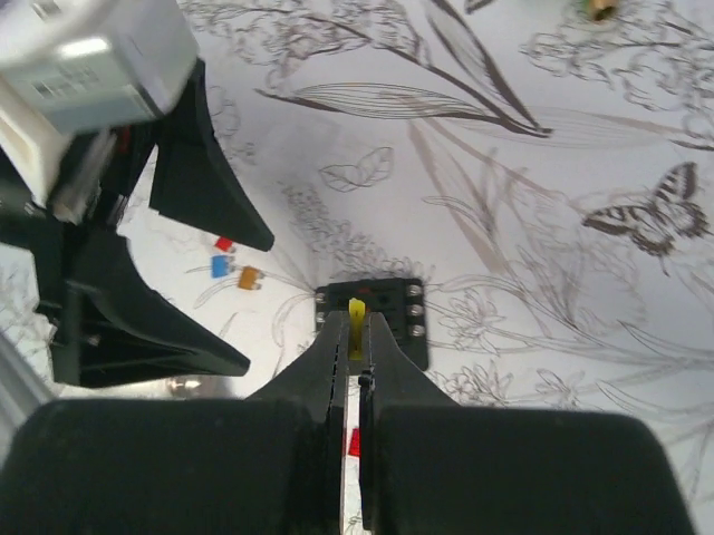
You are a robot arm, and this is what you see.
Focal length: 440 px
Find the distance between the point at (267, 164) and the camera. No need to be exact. 40 centimetres.
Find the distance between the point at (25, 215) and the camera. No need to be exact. 17 centimetres.
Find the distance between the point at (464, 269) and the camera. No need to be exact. 34 centimetres.
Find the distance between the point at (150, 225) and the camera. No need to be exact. 41 centimetres.
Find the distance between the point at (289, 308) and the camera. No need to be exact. 36 centimetres.
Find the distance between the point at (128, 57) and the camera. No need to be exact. 12 centimetres.
